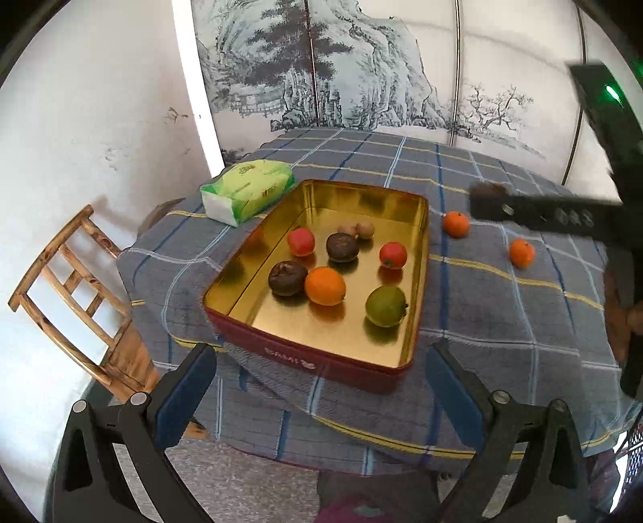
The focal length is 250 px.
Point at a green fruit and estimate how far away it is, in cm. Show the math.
Position in the image: (387, 304)
Opposite edges: (365, 306), (407, 306)
Size in pixels = 407 - 365 = 42 px
Physical size ≈ 3.7 cm
Distance = focal length * physical size / size in pixels = 250 * 3.7 / 42 = 22.0 cm
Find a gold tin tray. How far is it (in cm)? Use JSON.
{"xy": [240, 295], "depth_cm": 25.4}
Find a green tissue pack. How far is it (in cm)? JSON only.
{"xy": [251, 186], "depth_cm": 33.9}
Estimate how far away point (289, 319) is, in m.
0.237
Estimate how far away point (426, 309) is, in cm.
23.1
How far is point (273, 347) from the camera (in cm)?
17.9
